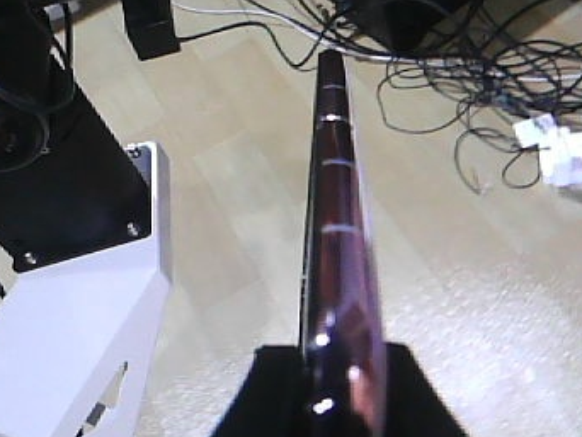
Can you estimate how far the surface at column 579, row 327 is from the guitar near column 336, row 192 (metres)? 1.179 metres
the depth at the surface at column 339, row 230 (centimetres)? 12.9 centimetres
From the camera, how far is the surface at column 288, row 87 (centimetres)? 169.4 centimetres
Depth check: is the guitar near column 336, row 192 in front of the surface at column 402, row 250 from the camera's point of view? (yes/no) yes
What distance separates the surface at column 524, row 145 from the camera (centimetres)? 144.3 centimetres
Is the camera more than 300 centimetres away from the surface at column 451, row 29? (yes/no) no
